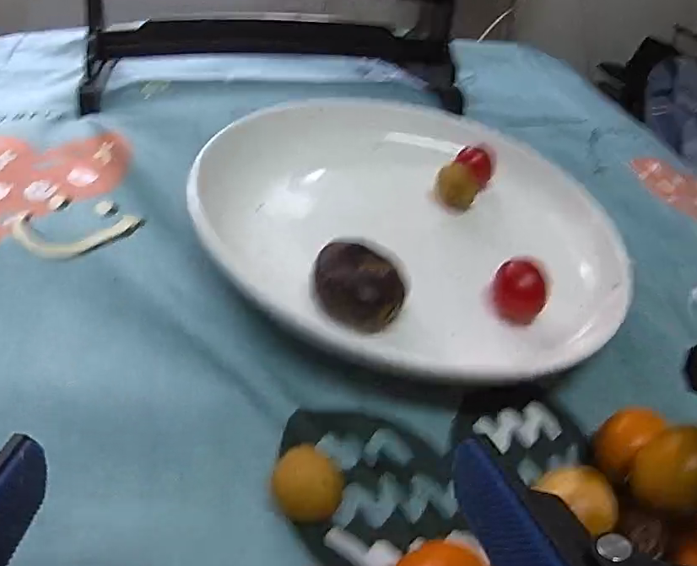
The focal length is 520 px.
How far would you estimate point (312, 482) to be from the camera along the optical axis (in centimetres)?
16.6

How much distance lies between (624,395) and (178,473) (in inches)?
8.78

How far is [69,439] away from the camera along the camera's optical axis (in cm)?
17.2

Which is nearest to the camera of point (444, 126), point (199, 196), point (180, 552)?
point (180, 552)

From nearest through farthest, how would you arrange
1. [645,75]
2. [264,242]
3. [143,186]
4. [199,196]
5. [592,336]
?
1. [592,336]
2. [199,196]
3. [264,242]
4. [143,186]
5. [645,75]

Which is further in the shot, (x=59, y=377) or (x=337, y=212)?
(x=337, y=212)

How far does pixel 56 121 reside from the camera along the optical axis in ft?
1.16

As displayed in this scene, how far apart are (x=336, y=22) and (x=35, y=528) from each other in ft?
1.61

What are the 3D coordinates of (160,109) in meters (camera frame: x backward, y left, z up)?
(-0.381, 0.146, 0.142)

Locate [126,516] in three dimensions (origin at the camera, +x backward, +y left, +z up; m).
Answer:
(-0.157, 0.075, -0.083)

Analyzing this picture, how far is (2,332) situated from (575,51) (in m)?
1.46

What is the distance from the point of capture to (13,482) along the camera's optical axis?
82 mm

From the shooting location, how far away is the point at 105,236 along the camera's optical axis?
0.26m

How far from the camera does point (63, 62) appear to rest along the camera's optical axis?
46.2cm

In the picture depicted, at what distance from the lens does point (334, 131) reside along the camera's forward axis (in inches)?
14.43

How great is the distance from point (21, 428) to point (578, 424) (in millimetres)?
248

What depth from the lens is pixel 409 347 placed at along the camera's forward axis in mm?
235

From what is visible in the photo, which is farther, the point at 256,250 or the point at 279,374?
the point at 256,250

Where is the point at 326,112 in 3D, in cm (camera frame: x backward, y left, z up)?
(-36.7, 1.3, 12.5)

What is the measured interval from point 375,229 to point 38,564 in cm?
24.4

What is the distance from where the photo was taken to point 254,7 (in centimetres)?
98.1

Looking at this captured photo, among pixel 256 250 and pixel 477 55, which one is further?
pixel 477 55
